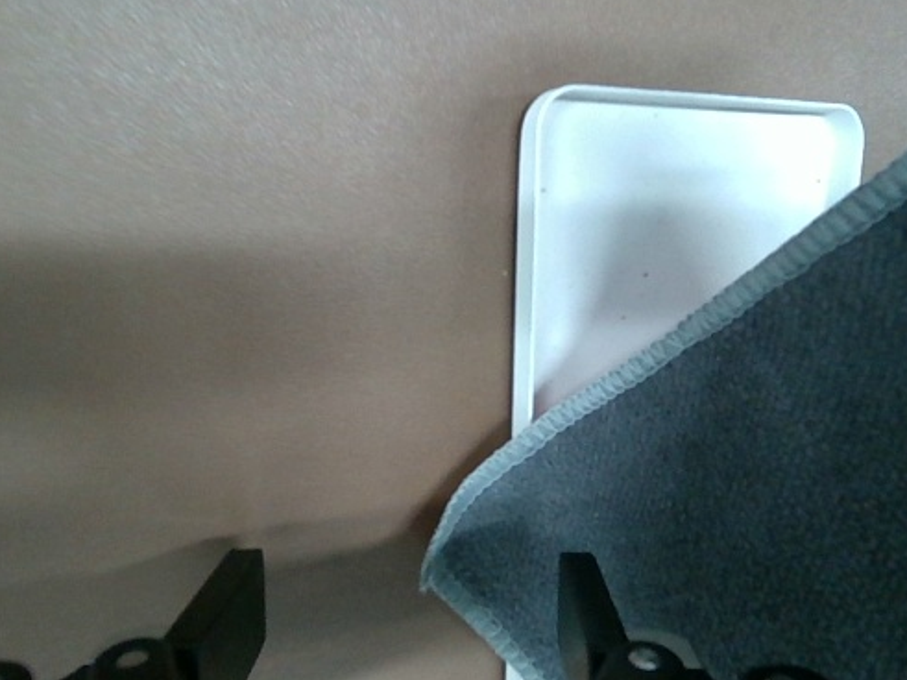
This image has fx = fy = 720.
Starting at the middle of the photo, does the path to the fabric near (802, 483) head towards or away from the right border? Towards
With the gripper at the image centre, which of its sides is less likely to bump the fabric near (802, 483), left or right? Left
